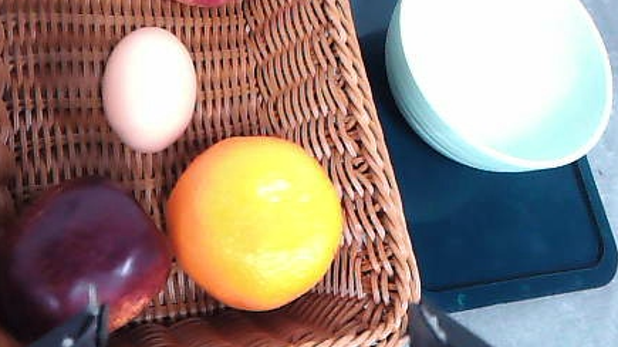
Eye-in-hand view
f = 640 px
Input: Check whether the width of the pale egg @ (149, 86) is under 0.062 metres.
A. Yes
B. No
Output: A. Yes
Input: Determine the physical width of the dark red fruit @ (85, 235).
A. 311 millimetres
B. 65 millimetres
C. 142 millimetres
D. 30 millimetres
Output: B. 65 millimetres
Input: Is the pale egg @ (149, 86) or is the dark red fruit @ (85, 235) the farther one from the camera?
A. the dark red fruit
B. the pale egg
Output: B. the pale egg
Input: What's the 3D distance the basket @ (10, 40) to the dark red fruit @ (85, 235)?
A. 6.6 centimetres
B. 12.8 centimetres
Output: B. 12.8 centimetres
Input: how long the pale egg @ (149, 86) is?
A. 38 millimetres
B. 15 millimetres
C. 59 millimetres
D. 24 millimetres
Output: C. 59 millimetres
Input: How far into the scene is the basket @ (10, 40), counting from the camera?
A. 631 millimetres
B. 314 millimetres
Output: B. 314 millimetres
